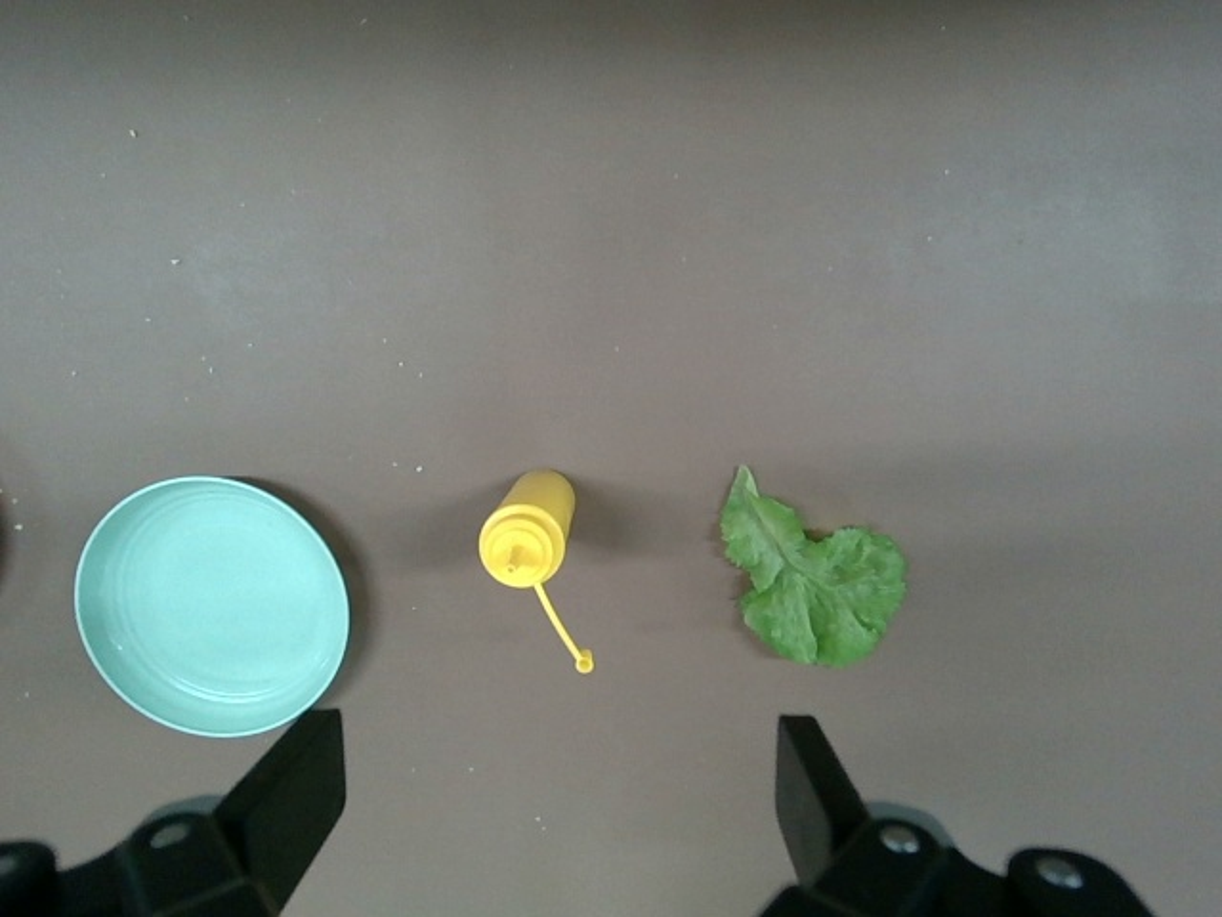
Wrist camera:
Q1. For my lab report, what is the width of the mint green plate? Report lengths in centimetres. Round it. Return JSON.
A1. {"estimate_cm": 20}

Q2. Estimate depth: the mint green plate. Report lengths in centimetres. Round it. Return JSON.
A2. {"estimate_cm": 55}

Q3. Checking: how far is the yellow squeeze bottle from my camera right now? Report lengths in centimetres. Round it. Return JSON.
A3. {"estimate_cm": 40}

